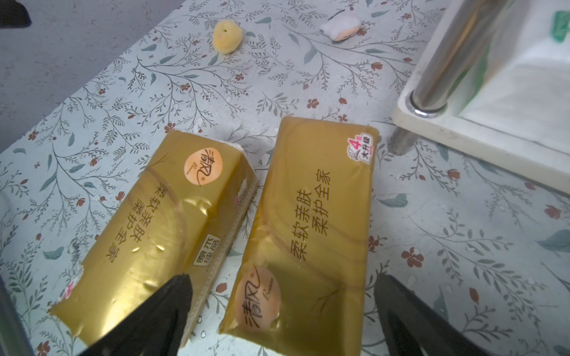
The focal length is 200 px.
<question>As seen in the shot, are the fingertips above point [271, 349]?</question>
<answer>Yes.</answer>
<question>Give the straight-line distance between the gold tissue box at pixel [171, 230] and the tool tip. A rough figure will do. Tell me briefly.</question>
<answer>The gold tissue box at pixel [171, 230] sits 0.10 m from the gripper's fingertips.</answer>
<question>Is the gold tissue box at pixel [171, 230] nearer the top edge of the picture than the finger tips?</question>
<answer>Yes.</answer>
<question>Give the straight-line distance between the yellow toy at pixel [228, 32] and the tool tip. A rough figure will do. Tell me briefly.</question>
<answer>The yellow toy at pixel [228, 32] sits 0.36 m from the gripper's fingertips.</answer>
